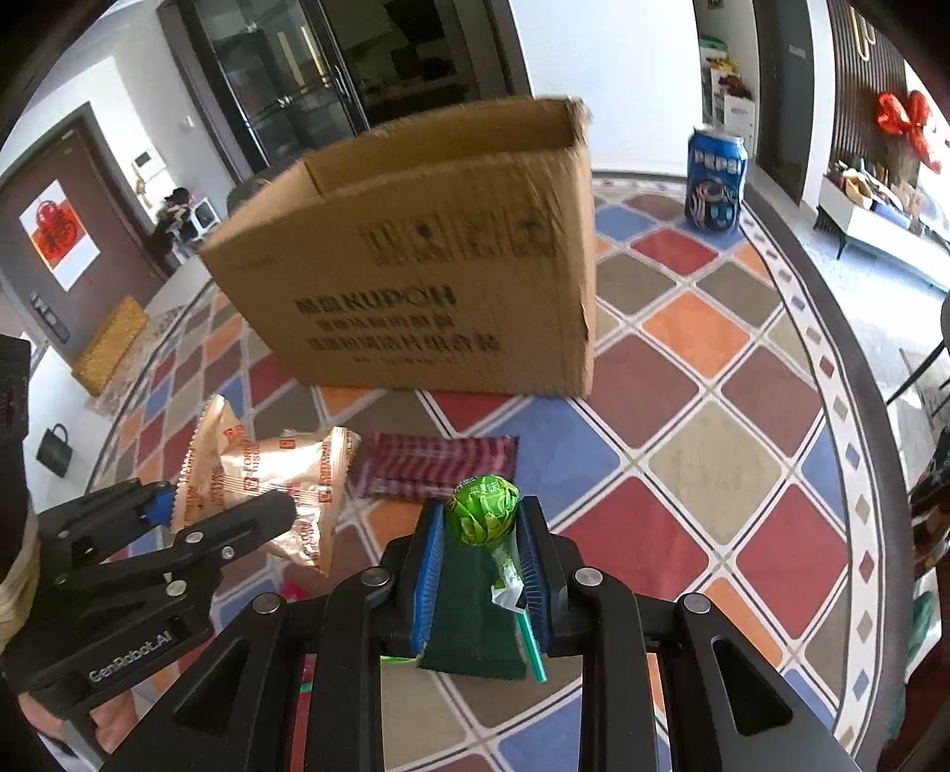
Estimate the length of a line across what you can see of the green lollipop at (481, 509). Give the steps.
Real size: about 2.3 cm
Edge pixels: (473, 545), (490, 474)
Size in pixels = sqrt((490 - 473)^2 + (545 - 474)^2) = 73 px
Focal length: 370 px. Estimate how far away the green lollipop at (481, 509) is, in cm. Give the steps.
Depth = focal length * real size / size in pixels = 370 * 2.3 / 73 = 11.7 cm
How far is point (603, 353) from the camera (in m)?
0.235
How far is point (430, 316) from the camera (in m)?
0.179
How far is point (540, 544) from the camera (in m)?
0.090
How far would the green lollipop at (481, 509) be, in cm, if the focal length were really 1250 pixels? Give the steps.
Depth = focal length * real size / size in pixels = 1250 * 2.3 / 73 = 39.4 cm
